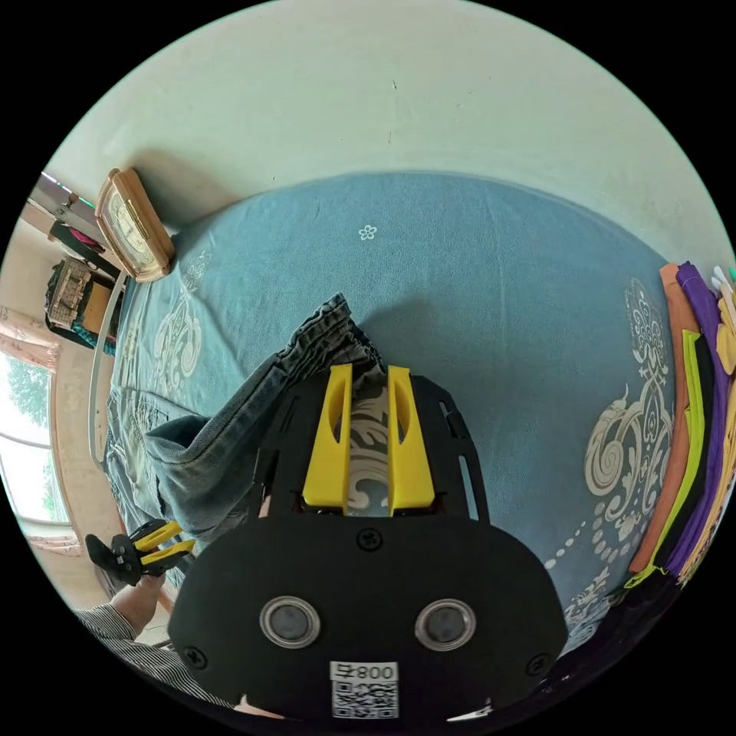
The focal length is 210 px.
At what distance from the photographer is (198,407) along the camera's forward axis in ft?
0.796

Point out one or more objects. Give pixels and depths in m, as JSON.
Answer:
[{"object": "blue bedspread", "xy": [475, 307], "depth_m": 0.167}]

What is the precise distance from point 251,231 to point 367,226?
0.200 meters

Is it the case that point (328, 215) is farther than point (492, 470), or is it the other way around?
point (328, 215)

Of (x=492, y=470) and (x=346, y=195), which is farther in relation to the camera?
(x=346, y=195)

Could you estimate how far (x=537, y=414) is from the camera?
145mm

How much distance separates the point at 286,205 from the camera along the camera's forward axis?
0.250m

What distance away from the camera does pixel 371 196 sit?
0.208m

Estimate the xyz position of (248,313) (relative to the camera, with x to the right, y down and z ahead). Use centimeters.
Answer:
(-15.3, -7.5, 23.4)

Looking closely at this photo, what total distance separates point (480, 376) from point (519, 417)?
0.158 ft

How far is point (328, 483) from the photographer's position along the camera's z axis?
0.063m

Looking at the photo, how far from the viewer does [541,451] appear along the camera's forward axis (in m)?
0.140

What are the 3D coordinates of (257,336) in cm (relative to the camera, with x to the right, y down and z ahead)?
(-13.1, -4.4, 22.5)

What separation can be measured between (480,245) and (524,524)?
26.0 centimetres

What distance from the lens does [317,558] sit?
0.130 ft

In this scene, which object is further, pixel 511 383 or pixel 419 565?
pixel 511 383

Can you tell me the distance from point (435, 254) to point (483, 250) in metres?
0.047

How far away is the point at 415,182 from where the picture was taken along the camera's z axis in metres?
0.196
